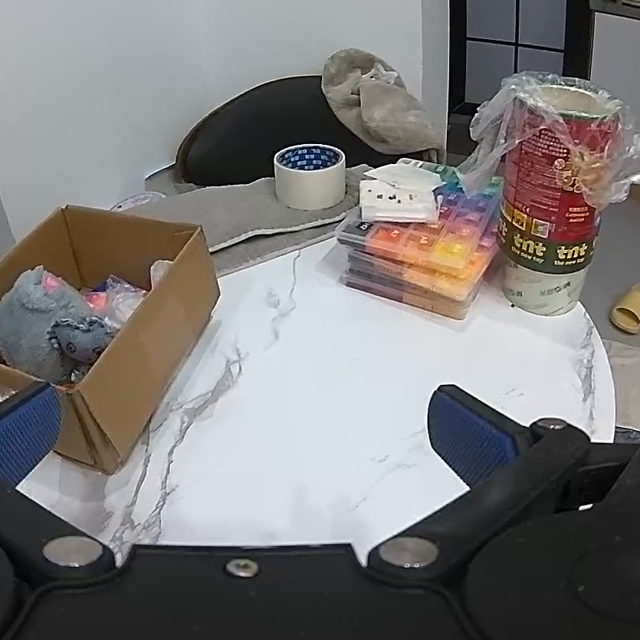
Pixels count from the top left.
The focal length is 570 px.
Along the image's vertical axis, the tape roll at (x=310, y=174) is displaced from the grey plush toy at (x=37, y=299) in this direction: up.
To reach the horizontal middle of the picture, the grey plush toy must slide right.
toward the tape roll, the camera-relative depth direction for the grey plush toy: farther
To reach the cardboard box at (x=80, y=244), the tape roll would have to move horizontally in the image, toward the left.
